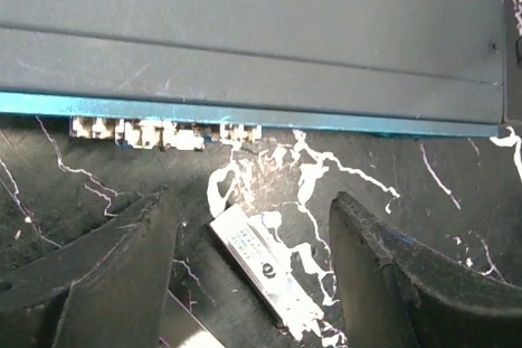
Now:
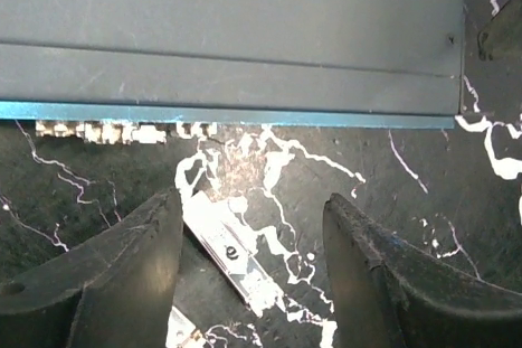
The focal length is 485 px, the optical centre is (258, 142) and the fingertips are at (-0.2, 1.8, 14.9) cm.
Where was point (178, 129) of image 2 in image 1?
[221, 132]
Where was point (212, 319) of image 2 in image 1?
[245, 345]
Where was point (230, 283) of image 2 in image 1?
[266, 304]
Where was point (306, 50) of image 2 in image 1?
[354, 51]
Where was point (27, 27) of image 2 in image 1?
[70, 15]
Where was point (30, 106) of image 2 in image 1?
[71, 101]
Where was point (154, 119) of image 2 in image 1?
[200, 119]
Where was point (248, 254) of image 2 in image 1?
[285, 272]
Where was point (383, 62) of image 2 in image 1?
[429, 66]
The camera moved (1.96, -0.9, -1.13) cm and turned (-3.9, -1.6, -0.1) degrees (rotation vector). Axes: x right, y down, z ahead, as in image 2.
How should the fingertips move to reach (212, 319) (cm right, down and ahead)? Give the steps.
Same point in image 1: (245, 345)
Lens distortion: small
Without the rotation = (245, 345) rotated by (3.9, 1.6, 0.1) degrees = (258, 307)
Shift in x = 258 - 212 = 46 px
Pixels from centre = 258 - 258 = 0 px
Depth = (focal length · move right - pixels from centre · move ahead) / shift = (485 · 1.96 - 0 · (-1.13)) / 46 = (950.6 - 0) / 46 = 950.6 / 46 = 20.7 cm
Right of the camera = (x - centre x) · depth / focal length = (212 - 258) · 20.7 / 485 = -2.0 cm
Down from the camera = (y - centre y) · depth / focal length = (319 - 142) · 20.7 / 485 = 7.6 cm
From the fingertips = (right, down, depth) - fingertips = (-2.0, 7.6, 20.7) - (-0.2, 1.8, 14.9) = (-1.8, 5.8, 5.8) cm
Between the fingers? no
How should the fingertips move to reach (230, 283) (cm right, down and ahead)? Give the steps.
Same point in image 1: (266, 304)
Lens distortion: small
Without the rotation = (266, 304) rotated by (3.9, 1.6, 0.1) degrees = (279, 268)
Shift in x = 279 - 230 = 49 px
Pixels from centre = 279 - 258 = 21 px
Depth = (focal length · move right - pixels from centre · move ahead) / shift = (485 · 1.96 - 21 · (-1.13)) / 49 = (950.6 - (-23.73)) / 49 = 974.33 / 49 = 19.9 cm
Right of the camera = (x - centre x) · depth / focal length = (230 - 258) · 19.9 / 485 = -1.1 cm
Down from the camera = (y - centre y) · depth / focal length = (283 - 142) · 19.9 / 485 = 5.8 cm
From the fingertips = (right, down, depth) - fingertips = (-1.1, 5.8, 19.9) - (-0.2, 1.8, 14.9) = (-0.9, 4.0, 5.0) cm
Between the fingers? no
